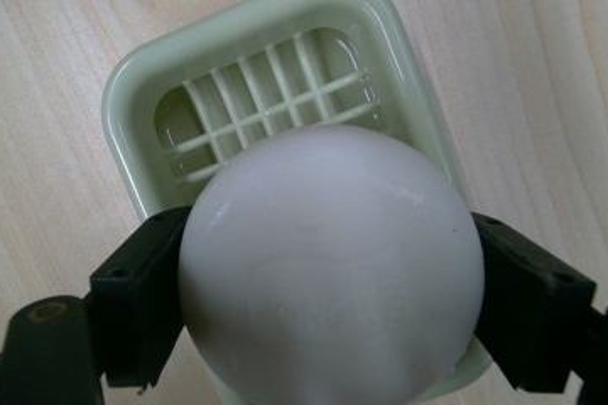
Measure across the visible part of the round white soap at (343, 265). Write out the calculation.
True size ≈ 5.9 cm
Edges: (181, 265), (482, 265)
Size in pixels = 482 - 181 = 301 px
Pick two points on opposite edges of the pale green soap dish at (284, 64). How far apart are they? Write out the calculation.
True size ≈ 8.5 cm
Edges: (103, 119), (424, 86)
Size in pixels = √((424 - 103)² + (119 - 86)²) = 323 px
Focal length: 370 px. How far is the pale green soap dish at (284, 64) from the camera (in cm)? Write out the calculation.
Depth = focal length · true size / size in pixels = 370 · 8.5 / 323 = 9.7 cm
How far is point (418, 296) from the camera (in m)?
0.067
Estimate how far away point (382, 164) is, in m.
0.066
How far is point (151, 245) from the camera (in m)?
0.075
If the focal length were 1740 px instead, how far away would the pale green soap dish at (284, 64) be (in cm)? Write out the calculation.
Depth = focal length · true size / size in pixels = 1740 · 8.5 / 323 = 45.8 cm
